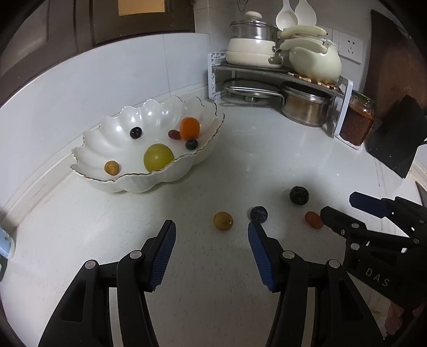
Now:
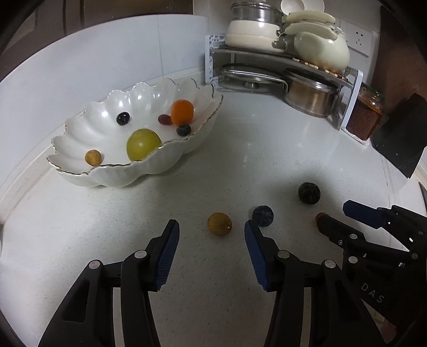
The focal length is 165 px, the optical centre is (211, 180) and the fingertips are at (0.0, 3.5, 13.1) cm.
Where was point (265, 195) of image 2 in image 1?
[261, 197]
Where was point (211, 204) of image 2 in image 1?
[216, 205]
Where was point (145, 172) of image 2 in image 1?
[162, 180]
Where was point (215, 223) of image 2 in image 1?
[220, 219]
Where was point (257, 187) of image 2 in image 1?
[255, 191]
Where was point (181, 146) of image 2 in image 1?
[192, 159]
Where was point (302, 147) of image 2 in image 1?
[298, 155]
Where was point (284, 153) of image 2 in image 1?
[280, 161]
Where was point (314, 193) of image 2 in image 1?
[303, 196]
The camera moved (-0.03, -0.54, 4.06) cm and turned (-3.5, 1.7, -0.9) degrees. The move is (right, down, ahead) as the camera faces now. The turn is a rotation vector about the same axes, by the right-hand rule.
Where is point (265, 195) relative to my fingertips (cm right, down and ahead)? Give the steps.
In image 1: (261, 197)
Lens distortion: small
With the camera's turn undone = (261, 197) rotated by (3.5, -1.7, 0.9) degrees = (255, 187)
Parallax in x = 255 - 265 = -10 px
Pixels from centre = 255 - 211 = 44 px
Depth = (focal length * move right - pixels from centre * move ahead) / parallax = (165 * (-0.03) - 44 * 4.06) / (-10) = (-4.95 - 178.64) / (-10) = -183.59 / (-10) = 18.4 cm
Right of the camera ~ 6.2 cm
Down from the camera ~ 1.7 cm
From the fingertips = (right, down, depth) - fingertips = (6.2, 1.7, 18.4) - (0.0, 3.5, 13.1) = (6.2, -1.8, 5.3) cm
Between the fingers? no
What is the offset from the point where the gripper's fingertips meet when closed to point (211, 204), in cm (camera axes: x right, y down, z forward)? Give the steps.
In image 1: (216, 205)
Lens distortion: small
With the camera's turn undone = (216, 205) rotated by (3.5, -1.7, 0.9) degrees = (211, 195)
Parallax in y = 195 - 204 = -9 px, too small to triangulate
Estimated depth ~ 18.1 cm
Right of the camera = (x - centre x) * depth / focal length = (211 - 211) * 18.1 / 165 = 0.0 cm
Down from the camera = (y - centre y) * depth / focal length = (204 - 180) * 18.1 / 165 = 2.6 cm
From the fingertips = (right, down, depth) - fingertips = (0.0, 2.6, 18.1) - (0.0, 3.5, 13.1) = (0.0, -0.9, 5.0) cm
Between the fingers? no
